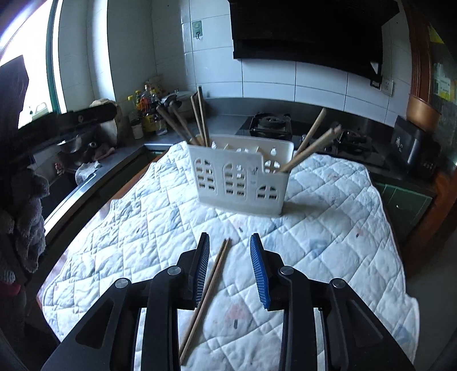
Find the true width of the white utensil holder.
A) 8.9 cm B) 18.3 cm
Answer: B)
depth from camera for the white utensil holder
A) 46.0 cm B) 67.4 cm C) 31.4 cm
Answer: C)
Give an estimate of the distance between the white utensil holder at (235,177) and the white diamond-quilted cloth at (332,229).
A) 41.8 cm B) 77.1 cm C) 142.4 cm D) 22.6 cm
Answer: D)
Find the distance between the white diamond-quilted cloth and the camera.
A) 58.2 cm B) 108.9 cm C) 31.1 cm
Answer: C)
